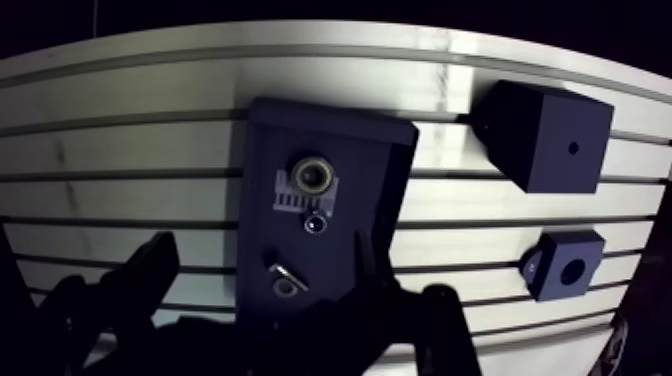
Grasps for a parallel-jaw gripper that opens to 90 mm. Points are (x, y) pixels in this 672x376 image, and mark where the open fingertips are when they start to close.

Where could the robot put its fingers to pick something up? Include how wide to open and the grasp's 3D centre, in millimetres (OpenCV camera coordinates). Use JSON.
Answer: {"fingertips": [[525, 296], [550, 228]], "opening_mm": 88, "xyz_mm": [221, 71, 366]}

